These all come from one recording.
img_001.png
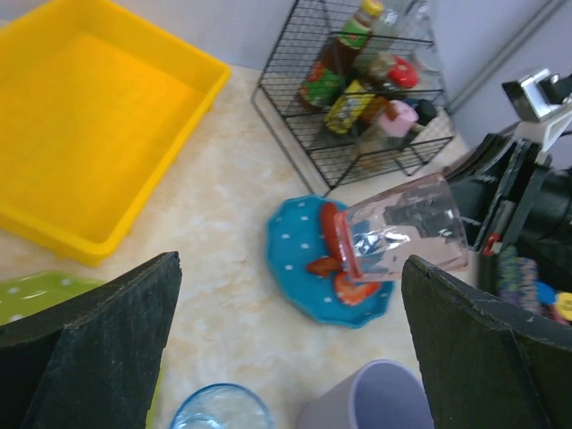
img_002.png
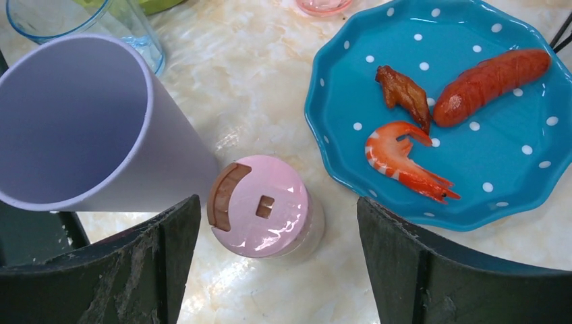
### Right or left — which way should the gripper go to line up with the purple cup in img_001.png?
Right

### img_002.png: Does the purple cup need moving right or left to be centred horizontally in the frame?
Right

